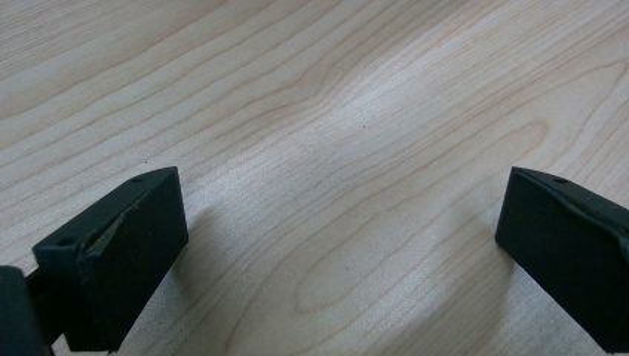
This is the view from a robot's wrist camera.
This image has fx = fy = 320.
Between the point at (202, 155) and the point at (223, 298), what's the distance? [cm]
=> approximately 4.2 centimeters
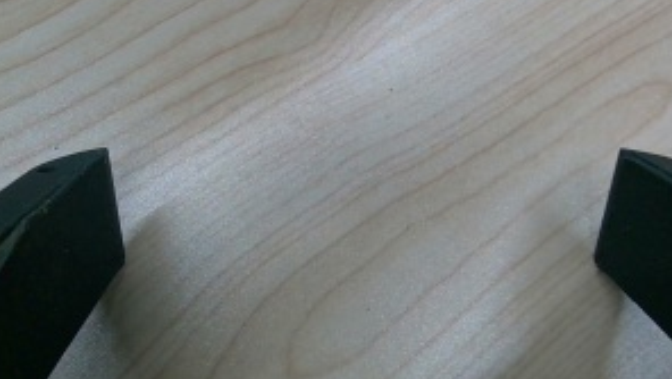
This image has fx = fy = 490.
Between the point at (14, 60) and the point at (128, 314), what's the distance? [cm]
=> approximately 6.0 centimeters
